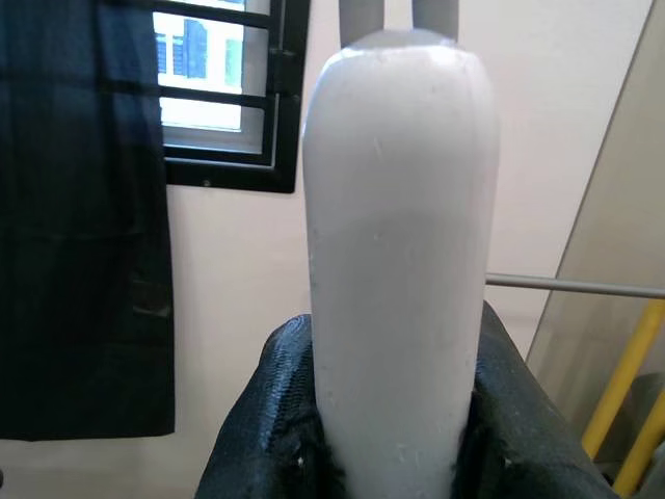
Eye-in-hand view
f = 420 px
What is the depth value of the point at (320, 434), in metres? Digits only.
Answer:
0.061
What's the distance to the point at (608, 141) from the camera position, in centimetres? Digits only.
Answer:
73.7
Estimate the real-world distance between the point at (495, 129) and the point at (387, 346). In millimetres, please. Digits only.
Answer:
36
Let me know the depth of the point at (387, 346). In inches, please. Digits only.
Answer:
2.2
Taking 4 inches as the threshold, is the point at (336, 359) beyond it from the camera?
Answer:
no
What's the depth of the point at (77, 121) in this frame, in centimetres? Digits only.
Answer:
56.9
